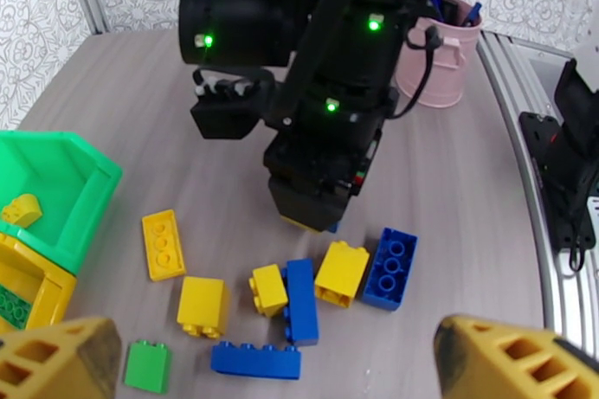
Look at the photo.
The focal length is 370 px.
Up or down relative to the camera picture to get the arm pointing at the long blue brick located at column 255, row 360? down
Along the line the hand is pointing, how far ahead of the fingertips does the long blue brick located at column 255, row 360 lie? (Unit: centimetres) 8.2
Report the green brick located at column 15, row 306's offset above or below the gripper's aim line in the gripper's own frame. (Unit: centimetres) 15.4 down
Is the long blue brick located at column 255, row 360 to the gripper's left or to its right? left
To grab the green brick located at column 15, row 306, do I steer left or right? left
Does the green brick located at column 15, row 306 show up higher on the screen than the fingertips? yes
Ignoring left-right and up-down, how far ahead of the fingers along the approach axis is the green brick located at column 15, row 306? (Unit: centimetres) 11.2
